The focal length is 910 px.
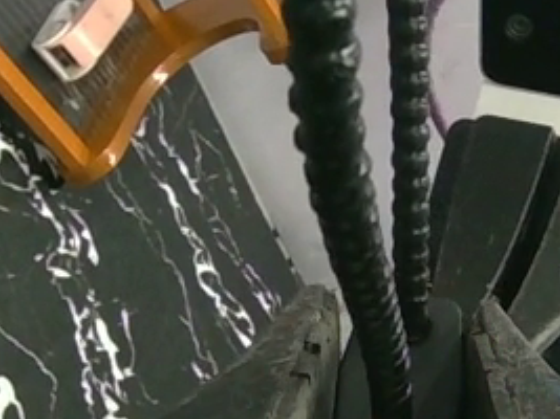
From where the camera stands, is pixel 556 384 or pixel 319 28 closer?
pixel 319 28

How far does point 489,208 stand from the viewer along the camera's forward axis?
0.22 metres

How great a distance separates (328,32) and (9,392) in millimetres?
431

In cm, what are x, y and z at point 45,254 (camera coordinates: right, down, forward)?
(-12.8, 2.5, 52.9)

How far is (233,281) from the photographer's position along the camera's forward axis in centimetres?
69.2

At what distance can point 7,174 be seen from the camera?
0.52m

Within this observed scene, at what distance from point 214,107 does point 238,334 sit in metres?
0.20

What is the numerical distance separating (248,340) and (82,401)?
18.9cm

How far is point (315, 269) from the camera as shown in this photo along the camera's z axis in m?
0.82

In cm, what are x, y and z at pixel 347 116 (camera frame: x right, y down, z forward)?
(0.6, -0.8, 8.3)

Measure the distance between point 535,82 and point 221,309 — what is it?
17.10 inches

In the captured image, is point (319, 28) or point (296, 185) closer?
point (319, 28)

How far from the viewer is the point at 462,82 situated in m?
0.73

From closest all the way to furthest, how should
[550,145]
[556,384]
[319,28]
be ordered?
[319,28] < [556,384] < [550,145]

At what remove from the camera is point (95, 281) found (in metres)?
0.56

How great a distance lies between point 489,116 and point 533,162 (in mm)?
19

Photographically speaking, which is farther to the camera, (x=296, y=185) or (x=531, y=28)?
(x=296, y=185)

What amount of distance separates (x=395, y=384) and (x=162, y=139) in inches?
22.58

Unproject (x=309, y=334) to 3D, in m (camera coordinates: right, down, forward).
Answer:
(0.004, 0.017, 0.122)

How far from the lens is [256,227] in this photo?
29.62 inches

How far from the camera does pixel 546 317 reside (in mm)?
198

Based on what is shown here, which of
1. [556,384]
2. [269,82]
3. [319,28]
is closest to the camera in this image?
[319,28]

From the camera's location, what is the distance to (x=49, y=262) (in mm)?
528
